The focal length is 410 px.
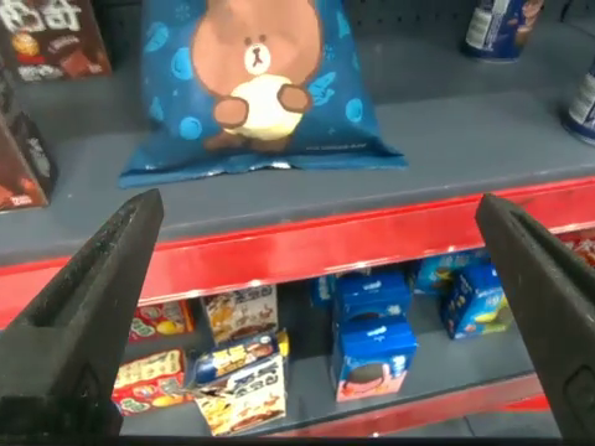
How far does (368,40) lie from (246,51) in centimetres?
27.5

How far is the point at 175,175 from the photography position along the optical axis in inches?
11.51

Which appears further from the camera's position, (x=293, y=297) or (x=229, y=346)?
(x=293, y=297)

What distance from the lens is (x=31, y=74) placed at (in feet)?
1.30

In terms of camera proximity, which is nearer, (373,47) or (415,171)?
(415,171)

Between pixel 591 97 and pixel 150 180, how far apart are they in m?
0.35

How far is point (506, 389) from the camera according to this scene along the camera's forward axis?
0.65 meters

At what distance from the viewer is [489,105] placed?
0.39 metres

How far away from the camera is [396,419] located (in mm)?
603

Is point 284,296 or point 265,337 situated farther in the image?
point 284,296

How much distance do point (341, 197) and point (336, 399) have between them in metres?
0.39

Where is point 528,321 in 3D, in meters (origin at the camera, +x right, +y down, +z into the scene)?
(0.055, 0.024, 0.099)

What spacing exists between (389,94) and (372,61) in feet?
0.24

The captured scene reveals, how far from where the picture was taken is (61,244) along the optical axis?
253 millimetres

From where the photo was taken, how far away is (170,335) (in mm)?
643

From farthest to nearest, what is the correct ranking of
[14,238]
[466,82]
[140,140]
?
1. [466,82]
2. [140,140]
3. [14,238]

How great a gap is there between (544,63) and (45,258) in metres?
0.51

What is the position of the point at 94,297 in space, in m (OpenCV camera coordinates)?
(-0.041, 0.015, 0.081)

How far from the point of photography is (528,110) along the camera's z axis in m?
0.38

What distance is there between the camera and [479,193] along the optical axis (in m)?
0.31

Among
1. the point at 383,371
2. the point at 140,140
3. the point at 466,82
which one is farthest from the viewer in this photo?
the point at 383,371

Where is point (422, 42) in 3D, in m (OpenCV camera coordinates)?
(0.146, -0.212, 0.487)

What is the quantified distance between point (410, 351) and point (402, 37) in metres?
0.38
